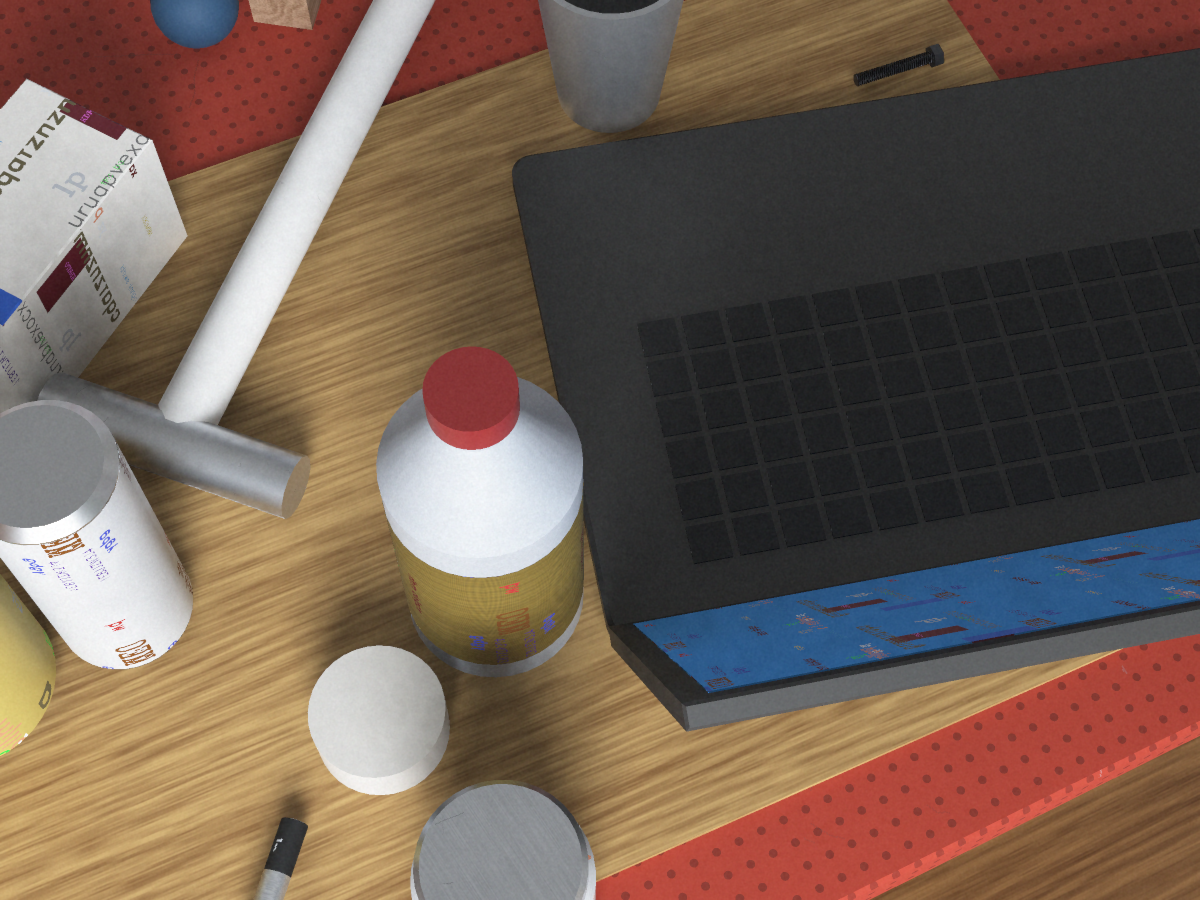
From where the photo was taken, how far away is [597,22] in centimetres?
73.3

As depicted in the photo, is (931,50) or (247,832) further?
(931,50)

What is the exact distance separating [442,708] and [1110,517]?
277 mm

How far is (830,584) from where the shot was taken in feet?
2.326

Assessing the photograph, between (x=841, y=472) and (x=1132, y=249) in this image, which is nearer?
(x=841, y=472)

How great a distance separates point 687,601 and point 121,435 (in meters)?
0.236

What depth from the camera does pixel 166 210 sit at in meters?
0.763

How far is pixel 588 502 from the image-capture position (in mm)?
724

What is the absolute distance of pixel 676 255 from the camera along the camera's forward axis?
0.774 m

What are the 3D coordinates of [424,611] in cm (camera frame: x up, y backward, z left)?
(-6.0, -66.4, 6.5)

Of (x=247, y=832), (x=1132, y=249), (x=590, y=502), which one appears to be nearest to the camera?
(x=247, y=832)

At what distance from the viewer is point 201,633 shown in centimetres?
71.1

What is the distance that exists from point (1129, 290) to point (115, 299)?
1.411 ft

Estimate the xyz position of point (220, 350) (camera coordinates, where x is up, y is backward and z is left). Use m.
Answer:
(0.041, -0.738, 0.156)

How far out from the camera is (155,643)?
2.264 feet

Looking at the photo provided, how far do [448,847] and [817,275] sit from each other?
0.313 m

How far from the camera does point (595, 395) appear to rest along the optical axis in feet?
2.443

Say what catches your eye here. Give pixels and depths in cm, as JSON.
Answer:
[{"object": "bolt", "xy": [902, 65], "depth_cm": 82.6}, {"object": "bottle", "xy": [485, 514], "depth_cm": 58.5}]
